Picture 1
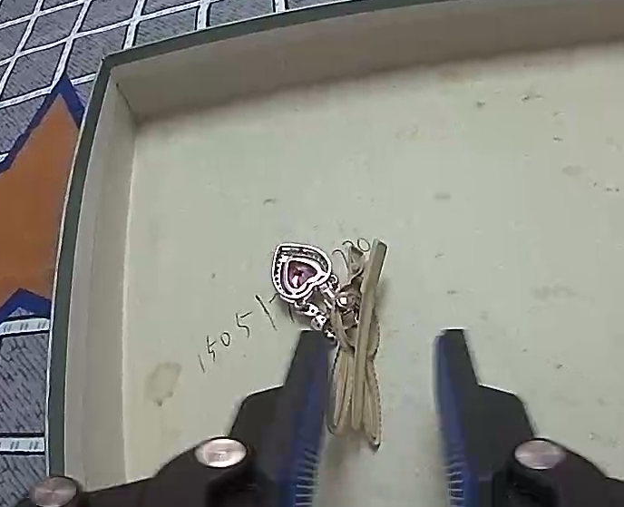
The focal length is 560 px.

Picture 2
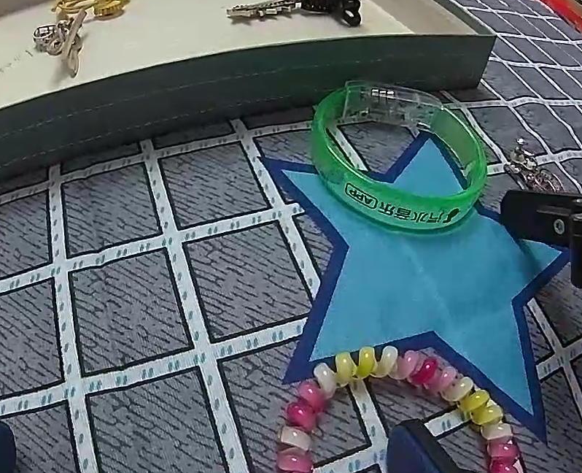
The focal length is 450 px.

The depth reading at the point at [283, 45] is 17cm.
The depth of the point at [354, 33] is 25cm.
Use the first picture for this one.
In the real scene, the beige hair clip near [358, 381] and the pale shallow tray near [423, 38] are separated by 13cm, point to point.
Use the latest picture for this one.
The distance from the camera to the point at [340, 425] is 12cm.
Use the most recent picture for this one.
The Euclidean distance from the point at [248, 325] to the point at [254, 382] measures 2cm.
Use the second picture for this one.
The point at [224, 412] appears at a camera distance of 11cm.
